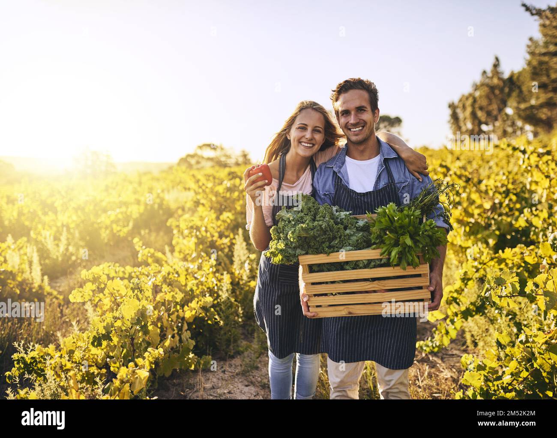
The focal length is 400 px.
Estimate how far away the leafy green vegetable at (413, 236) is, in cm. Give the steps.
Edges: (371, 235), (447, 235)
Physical size ≈ 32.7 cm
Size in pixels = 447 - 371 = 76 px
Distance = focal length · physical size / size in pixels = 400 · 32.7 / 76 = 172.1 cm
